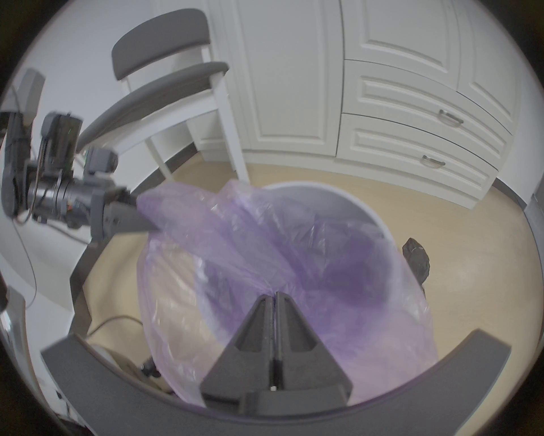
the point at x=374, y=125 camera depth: 0.397 meters
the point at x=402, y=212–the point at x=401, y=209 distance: 0.019 meters
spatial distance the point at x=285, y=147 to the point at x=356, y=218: 0.547 meters
